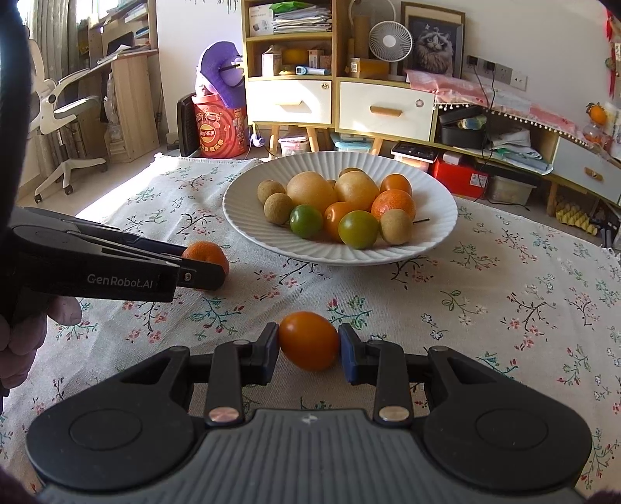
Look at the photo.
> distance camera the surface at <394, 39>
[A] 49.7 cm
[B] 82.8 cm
B
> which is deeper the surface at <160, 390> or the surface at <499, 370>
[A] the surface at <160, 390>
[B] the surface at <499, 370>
B
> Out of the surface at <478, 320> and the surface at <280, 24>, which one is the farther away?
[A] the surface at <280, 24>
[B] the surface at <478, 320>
A
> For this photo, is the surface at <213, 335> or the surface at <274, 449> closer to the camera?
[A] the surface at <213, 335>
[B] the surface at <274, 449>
B
